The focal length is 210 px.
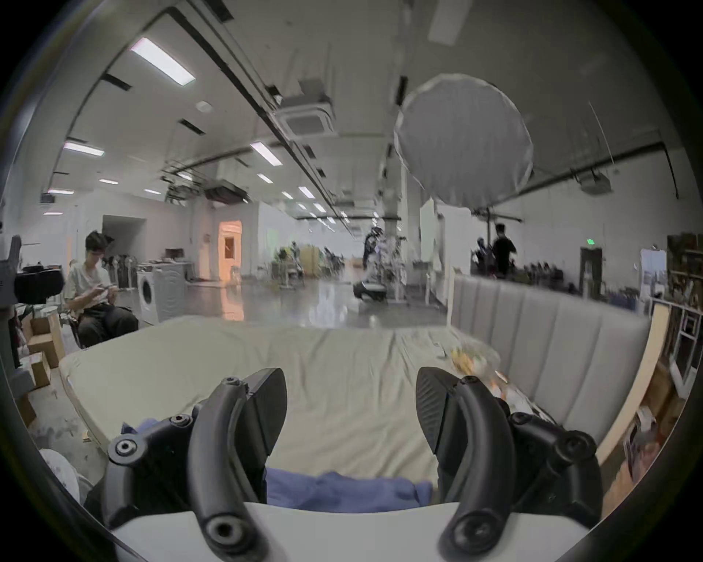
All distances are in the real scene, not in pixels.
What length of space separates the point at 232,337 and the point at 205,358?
0.989 ft

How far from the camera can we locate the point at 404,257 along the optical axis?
19.615 feet

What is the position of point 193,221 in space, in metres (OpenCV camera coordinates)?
(-5.937, -2.219, 6.104)

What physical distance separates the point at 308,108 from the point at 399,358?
3.643m

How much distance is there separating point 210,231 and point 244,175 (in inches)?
99.01

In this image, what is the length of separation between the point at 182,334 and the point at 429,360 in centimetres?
140.2

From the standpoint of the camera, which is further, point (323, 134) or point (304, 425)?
point (323, 134)

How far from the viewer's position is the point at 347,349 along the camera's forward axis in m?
1.074

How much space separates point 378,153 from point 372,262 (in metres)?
4.464

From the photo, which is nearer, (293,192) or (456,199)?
(456,199)

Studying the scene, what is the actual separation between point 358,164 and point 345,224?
7.870ft

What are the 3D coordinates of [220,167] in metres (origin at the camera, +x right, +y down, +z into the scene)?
(-4.826, -4.199, 5.932)

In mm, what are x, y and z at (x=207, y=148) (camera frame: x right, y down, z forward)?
(-5093, -4712, 5179)

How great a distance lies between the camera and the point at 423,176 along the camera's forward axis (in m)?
1.188

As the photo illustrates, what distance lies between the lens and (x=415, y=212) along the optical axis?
5936 millimetres

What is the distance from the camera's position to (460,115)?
77.0cm

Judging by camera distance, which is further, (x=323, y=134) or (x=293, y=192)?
(x=293, y=192)

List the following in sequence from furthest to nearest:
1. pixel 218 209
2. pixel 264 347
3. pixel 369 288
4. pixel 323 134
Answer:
pixel 218 209
pixel 369 288
pixel 323 134
pixel 264 347

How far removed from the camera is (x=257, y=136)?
5.068m

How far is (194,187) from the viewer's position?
18.491 feet

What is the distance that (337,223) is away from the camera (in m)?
7.688

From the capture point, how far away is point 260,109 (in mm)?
2599

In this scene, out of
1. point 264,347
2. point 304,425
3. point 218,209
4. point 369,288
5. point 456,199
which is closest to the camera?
point 304,425
